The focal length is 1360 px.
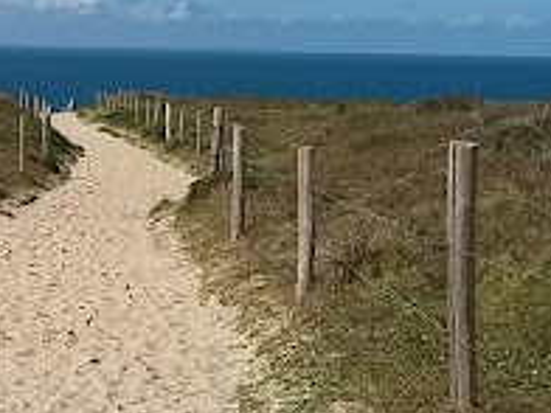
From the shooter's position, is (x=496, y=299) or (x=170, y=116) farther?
(x=170, y=116)

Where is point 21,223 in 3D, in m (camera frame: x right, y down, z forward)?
(-4.49, 0.32, 23.96)

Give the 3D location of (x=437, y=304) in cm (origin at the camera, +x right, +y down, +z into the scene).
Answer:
(133, 82, 1195)

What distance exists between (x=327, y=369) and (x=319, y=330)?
1202 mm

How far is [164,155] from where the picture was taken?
140 feet

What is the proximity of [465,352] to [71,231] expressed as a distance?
47.2 feet

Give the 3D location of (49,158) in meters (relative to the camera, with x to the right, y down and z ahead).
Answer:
(-5.91, -1.24, 35.50)

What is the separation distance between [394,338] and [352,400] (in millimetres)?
1214

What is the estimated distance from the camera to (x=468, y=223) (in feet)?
29.3

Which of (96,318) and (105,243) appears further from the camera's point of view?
(105,243)

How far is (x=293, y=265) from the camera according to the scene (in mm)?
15097

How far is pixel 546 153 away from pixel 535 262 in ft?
28.6

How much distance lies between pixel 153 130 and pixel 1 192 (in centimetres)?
2364

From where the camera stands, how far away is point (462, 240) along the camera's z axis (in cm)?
891

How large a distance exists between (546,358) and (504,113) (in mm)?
23110

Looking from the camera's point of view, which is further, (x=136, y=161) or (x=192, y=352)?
(x=136, y=161)

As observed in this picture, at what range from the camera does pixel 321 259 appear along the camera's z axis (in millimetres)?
13898

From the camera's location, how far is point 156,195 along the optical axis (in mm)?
30017

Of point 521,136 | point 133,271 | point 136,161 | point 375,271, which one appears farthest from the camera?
point 136,161

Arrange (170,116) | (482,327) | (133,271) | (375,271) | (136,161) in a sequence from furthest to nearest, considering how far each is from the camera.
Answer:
(170,116) > (136,161) > (133,271) > (375,271) > (482,327)

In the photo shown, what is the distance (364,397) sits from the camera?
9948 mm

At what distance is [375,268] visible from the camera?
1325cm

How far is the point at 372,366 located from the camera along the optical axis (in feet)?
34.6
